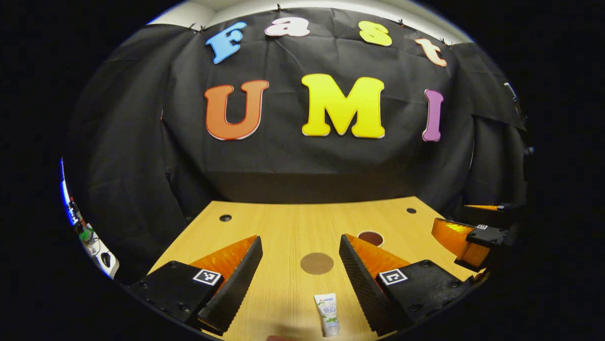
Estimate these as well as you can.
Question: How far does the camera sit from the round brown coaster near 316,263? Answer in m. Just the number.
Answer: 0.328

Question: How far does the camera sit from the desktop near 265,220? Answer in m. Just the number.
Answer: 0.510

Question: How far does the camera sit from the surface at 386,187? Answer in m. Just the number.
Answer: 0.642

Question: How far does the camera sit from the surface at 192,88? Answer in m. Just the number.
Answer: 0.477

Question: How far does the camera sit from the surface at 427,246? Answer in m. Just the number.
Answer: 0.323

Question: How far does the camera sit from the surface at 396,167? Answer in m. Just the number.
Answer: 0.617

